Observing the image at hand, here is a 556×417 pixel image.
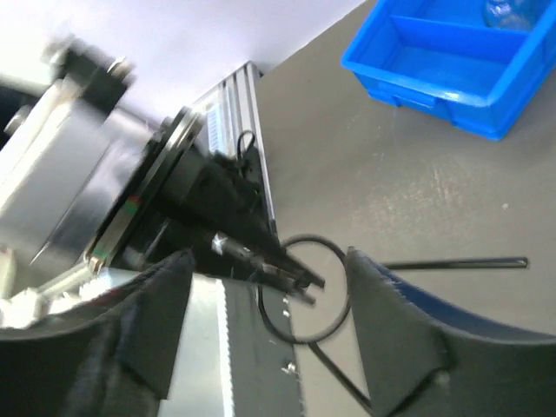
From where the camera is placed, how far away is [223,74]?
718 mm

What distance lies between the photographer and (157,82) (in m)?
0.714

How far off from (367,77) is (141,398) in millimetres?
422

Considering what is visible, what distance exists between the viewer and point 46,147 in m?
0.095

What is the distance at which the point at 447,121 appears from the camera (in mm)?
411

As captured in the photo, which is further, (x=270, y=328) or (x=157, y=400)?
(x=270, y=328)

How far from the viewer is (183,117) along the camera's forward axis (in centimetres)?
15.8

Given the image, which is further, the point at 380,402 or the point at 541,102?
the point at 541,102

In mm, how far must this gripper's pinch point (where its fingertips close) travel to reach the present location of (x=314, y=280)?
67

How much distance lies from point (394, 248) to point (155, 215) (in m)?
0.326

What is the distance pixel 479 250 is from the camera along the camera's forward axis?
350mm

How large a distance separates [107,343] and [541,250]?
38.0cm

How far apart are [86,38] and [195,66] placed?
0.196 metres

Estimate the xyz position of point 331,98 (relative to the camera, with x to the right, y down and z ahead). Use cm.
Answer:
(8.4, -17.8, 53.5)

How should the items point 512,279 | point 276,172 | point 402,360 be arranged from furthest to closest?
point 276,172 → point 512,279 → point 402,360

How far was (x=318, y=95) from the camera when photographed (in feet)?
1.818

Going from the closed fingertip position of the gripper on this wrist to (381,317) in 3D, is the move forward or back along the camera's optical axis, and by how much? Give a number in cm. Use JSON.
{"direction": "back", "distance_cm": 5.3}

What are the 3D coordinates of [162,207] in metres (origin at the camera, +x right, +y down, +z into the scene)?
(-0.051, -0.002, 0.149)

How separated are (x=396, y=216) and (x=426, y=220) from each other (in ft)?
0.115

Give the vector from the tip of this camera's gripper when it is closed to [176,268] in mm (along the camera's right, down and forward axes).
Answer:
(-32, 0, -30)

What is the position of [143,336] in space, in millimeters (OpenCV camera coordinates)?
(-35, 32, 88)

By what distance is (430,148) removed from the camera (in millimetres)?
414

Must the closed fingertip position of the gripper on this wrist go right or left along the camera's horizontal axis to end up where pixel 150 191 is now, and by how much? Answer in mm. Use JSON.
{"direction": "left", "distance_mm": 50}

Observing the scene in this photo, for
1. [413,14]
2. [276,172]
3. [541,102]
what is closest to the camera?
[541,102]

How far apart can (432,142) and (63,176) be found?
1.348 feet

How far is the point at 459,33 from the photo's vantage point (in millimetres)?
379

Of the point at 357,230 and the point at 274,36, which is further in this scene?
the point at 274,36
